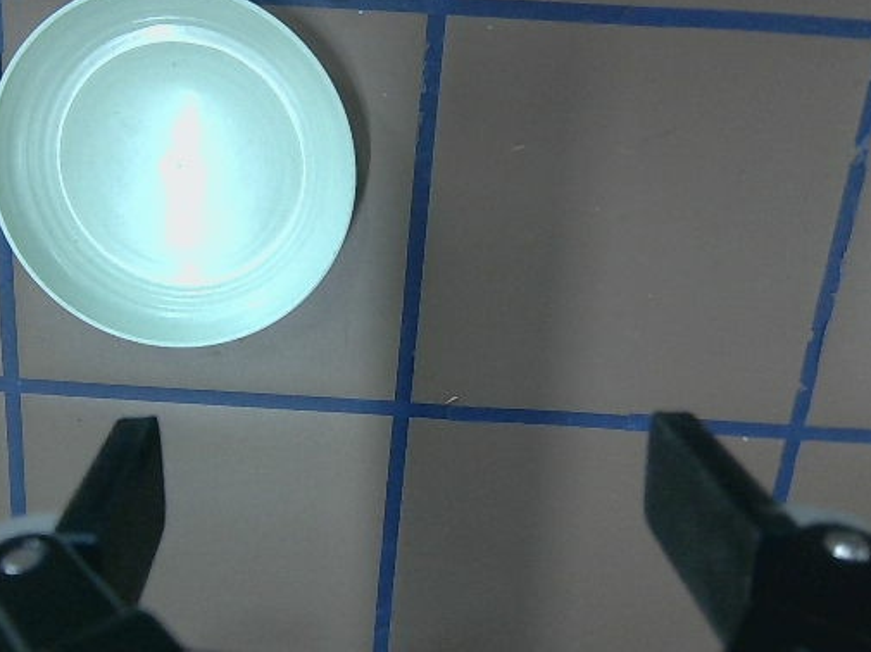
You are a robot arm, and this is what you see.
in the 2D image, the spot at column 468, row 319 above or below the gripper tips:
Above
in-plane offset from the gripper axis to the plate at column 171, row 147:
Left: 11 centimeters; up: 3 centimeters
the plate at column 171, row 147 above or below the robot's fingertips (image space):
Above
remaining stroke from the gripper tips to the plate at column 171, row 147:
30 centimeters
